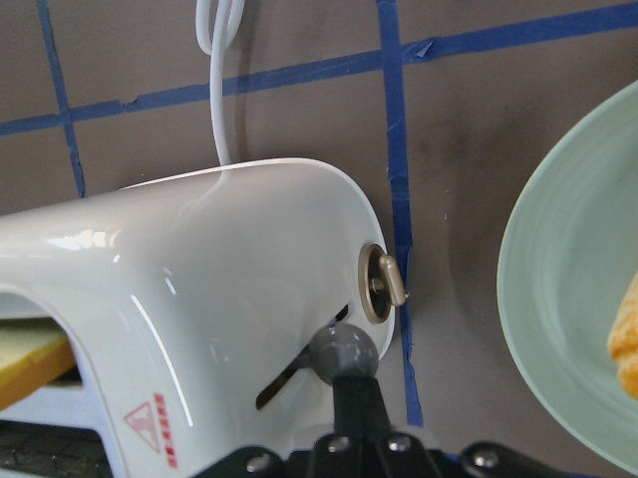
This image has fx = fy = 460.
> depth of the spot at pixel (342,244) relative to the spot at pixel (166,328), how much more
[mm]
about 79 mm
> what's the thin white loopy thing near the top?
a power cord
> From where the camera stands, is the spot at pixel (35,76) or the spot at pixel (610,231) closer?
the spot at pixel (610,231)
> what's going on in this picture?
a robot gripper is at the lever of a shiny white toaster with bread in it, next to a pale green dish on a brown surface marked with blue tape.
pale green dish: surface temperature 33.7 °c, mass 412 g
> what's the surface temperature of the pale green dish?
33.7 °c
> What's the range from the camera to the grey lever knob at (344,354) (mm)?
about 161 mm
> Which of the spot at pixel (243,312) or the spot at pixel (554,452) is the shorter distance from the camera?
the spot at pixel (243,312)
